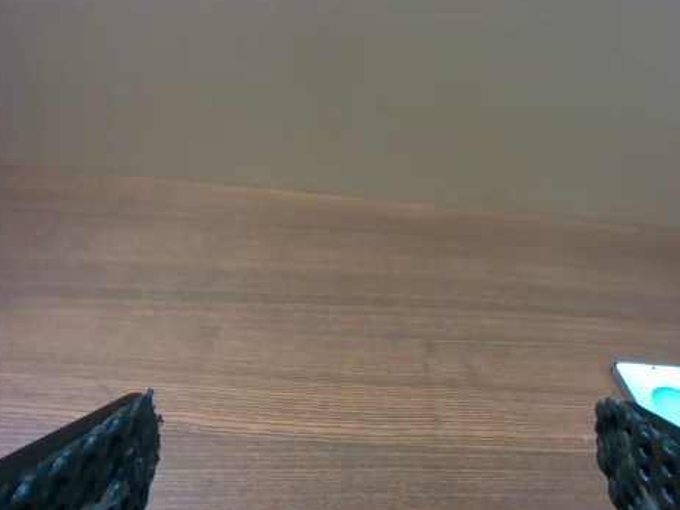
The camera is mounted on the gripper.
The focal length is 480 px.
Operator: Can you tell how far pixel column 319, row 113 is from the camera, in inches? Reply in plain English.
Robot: In camera coordinates, pixel column 319, row 113 has a depth of 23.2 inches.
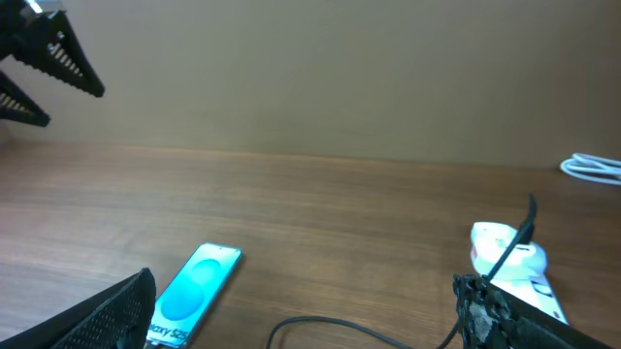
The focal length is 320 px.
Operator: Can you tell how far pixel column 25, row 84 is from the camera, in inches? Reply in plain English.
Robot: In camera coordinates, pixel column 25, row 84 has a depth of 31.2 inches.
